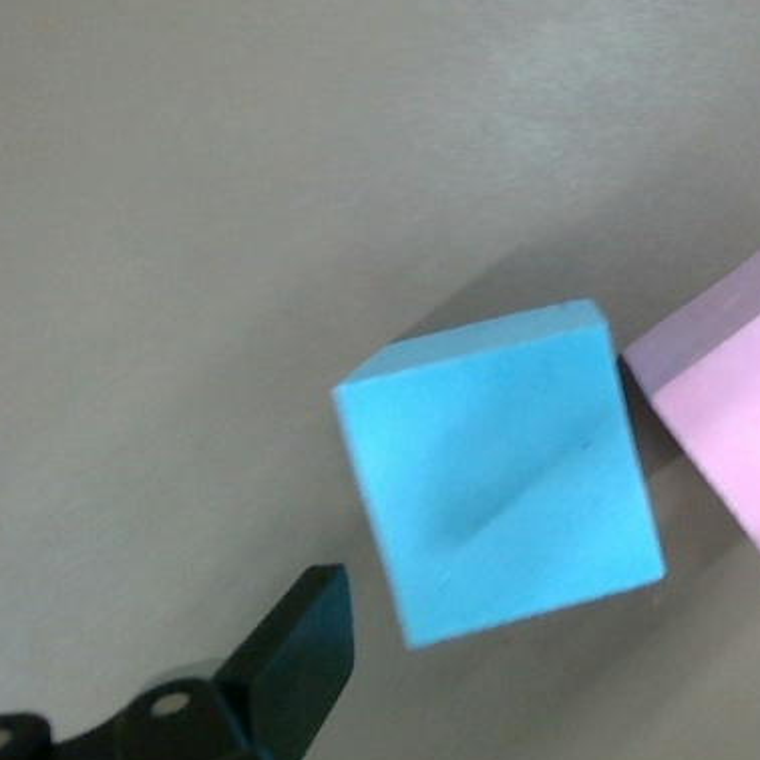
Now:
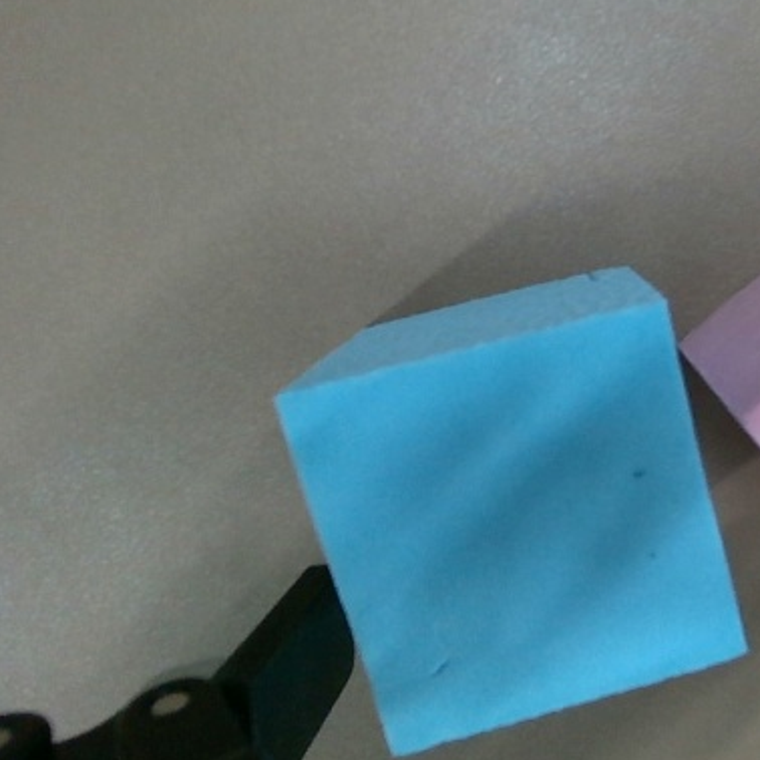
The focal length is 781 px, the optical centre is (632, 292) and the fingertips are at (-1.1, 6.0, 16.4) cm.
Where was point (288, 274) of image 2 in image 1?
[333, 301]
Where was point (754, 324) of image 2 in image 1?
[675, 336]
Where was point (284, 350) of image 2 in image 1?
[333, 358]
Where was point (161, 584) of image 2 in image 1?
[229, 540]
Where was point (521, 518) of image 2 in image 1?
[505, 471]
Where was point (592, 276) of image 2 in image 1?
[561, 306]
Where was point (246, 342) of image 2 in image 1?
[302, 352]
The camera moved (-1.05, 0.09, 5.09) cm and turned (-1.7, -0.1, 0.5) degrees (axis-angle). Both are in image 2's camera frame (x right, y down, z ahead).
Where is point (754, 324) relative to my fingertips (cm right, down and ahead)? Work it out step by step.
Match in image 1: (675, 336)
Lens distortion: small
Corrected for the turn = (675, 336) rotated by (1.7, 0.1, -0.5) degrees = (677, 312)
Shift in x = 677 - 754 = -77 px
Pixels from centre = 677 - 632 = 45 px
Depth = (focal length * move right - pixels from centre * move ahead) / shift = (781 * (-1.05) - 45 * 5.09) / (-77) = (-820.05 - 229.05) / (-77) = -1049.1 / (-77) = 13.6 cm
Right of the camera = (x - centre x) * depth / focal length = (754 - 632) * 13.6 / 781 = 2.1 cm
Down from the camera = (y - centre y) * depth / focal length = (324 - 292) * 13.6 / 781 = 0.6 cm
Offset = (right, down, depth) - fingertips = (2.1, 0.6, 13.6) - (-1.1, 6.0, 16.4) = (3.2, -5.4, -2.8) cm
Would closing now pinch that exact spot? no
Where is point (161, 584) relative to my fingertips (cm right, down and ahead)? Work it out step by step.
Match in image 1: (229, 540)
Lens distortion: small
Corrected for the turn = (229, 540) rotated by (1.7, 0.1, -0.5) degrees = (236, 518)
Shift in x = 236 - 161 = 75 px
Pixels from centre = 236 - 632 = -396 px
Depth = (focal length * move right - pixels from centre * move ahead) / shift = (781 * (-1.05) - (-396) * 5.09) / 75 = (-820.05 - (-2015.64)) / 75 = 1195.59 / 75 = 15.9 cm
Right of the camera ~ -9.7 cm
Down from the camera ~ 6.1 cm
Offset = (right, down, depth) - fingertips = (-9.7, 6.1, 15.9) - (-1.1, 6.0, 16.4) = (-8.6, 0.1, -0.5) cm
Would closing now pinch that exact spot? no
